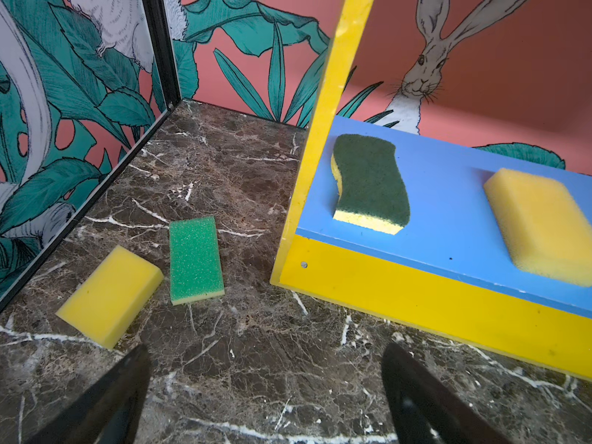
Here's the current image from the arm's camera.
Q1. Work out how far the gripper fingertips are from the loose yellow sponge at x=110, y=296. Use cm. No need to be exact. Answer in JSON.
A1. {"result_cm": 28}

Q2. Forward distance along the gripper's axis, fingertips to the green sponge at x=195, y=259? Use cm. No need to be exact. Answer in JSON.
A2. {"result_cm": 23}

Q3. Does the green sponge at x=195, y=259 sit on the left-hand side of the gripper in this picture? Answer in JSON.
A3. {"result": true}

